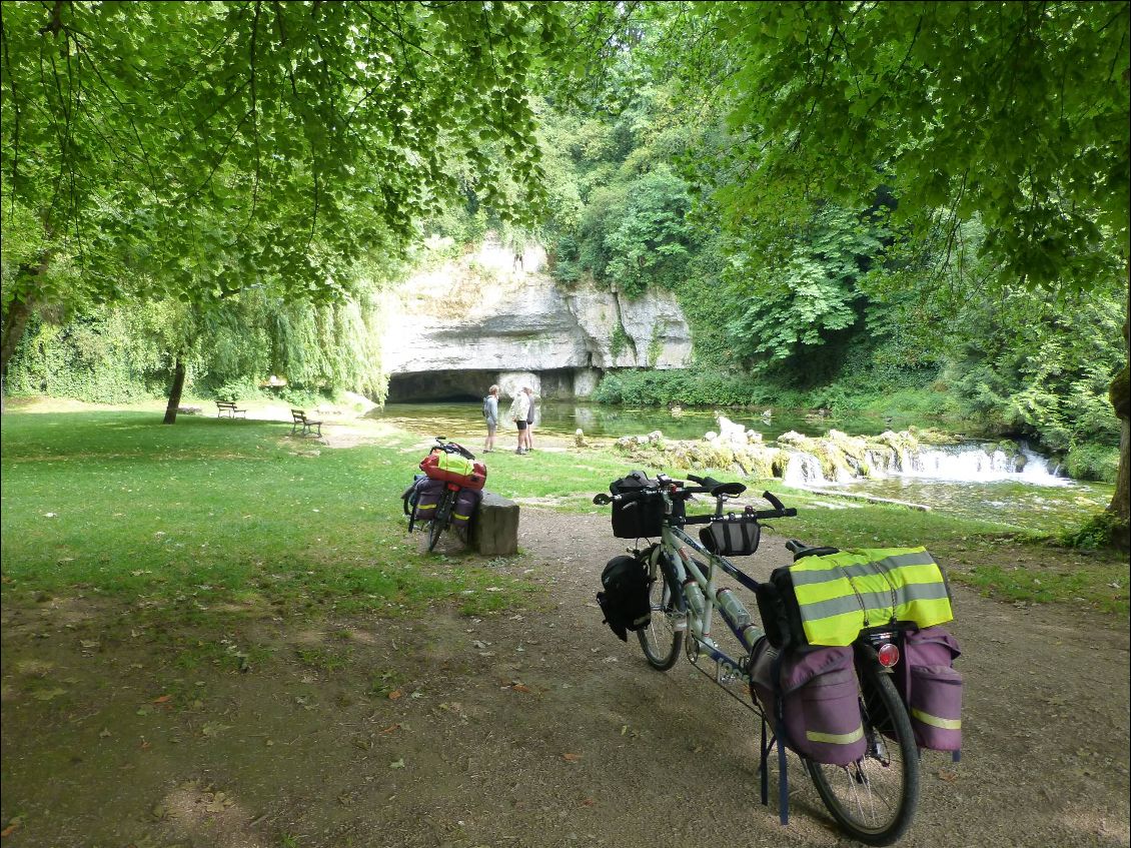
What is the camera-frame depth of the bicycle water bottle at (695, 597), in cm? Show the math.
Opposite edges: (692, 579), (700, 615)
Physical span across the view: about 17.8 cm
Span in pixels = sqrt((700 - 692)^2 + (615 - 579)^2) = 37 px
Focal length: about 650 px
Distance from the camera = focal length * physical span / span in pixels = 650 * 17.8 / 37 = 312.7 cm
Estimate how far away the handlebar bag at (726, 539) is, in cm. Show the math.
Opposite edges: (699, 538), (760, 535)
Physical span across the view: about 27.6 cm
Span in pixels = sqrt((760 - 699)^2 + (538 - 535)^2) = 61 px
Distance from the camera = focal length * physical span / span in pixels = 650 * 27.6 / 61 = 294.1 cm
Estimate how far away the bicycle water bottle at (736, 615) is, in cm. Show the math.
Opposite edges: (717, 590), (755, 643)
Physical span across the view: about 28.0 cm
Span in pixels = sqrt((755 - 717)^2 + (643 - 590)^2) = 65 px
Distance from the camera = focal length * physical span / span in pixels = 650 * 28.0 / 65 = 280.0 cm
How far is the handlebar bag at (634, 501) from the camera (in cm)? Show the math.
Opposite edges: (637, 471), (637, 539)
Physical span across the view: about 36.0 cm
Span in pixels = 539 - 471 = 68 px
Distance from the camera = focal length * physical span / span in pixels = 650 * 36.0 / 68 = 344.1 cm
